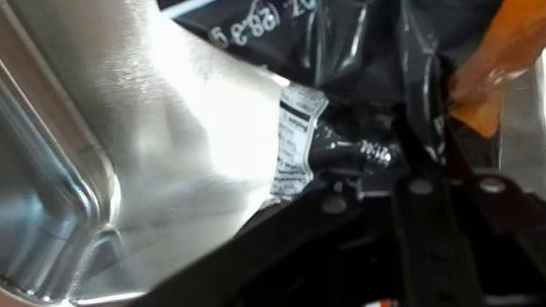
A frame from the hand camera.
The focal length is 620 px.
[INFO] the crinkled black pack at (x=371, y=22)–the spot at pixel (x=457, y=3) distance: 0.019 m
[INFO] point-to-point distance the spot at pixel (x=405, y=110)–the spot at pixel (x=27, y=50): 0.363 m
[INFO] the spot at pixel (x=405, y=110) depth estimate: 0.140 m
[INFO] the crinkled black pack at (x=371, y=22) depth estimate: 0.132 m
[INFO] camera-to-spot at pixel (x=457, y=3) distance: 0.129 m
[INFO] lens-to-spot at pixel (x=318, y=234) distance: 0.113 m
